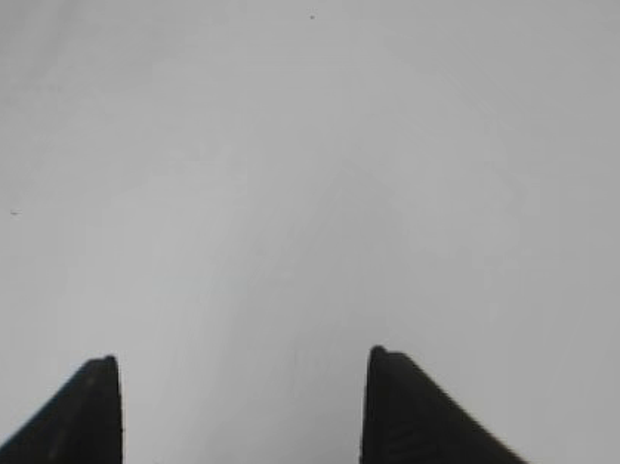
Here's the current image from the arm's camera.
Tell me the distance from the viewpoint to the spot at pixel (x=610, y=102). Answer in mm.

521mm.

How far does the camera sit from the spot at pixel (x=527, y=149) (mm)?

483mm.

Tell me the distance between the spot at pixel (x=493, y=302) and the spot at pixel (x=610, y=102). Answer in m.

0.20m.

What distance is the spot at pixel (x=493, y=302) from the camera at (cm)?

41cm.

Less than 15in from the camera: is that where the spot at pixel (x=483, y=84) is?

No.

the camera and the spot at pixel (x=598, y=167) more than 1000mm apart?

No.

